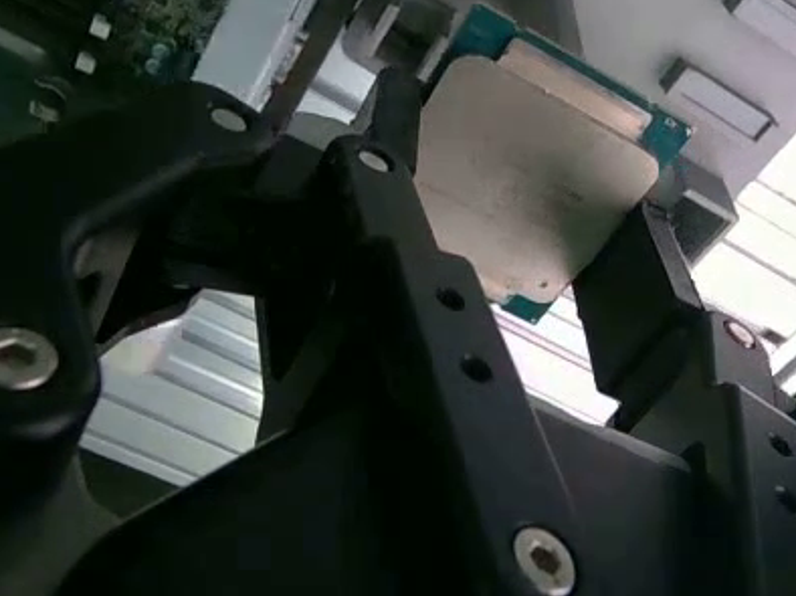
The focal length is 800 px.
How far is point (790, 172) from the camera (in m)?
0.422
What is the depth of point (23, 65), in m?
0.371
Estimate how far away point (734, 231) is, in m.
0.444
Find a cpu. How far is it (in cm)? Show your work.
Location: (536, 182)
Edge pixels: (423, 110), (615, 229)
Apparent size = √((615 - 423)² + (229 - 110)²) = 226 px
Actual size ≈ 4.1 cm
Distance from the camera = focal length × actual size / apparent size = 800 × 4.1 / 226 = 14.5 cm
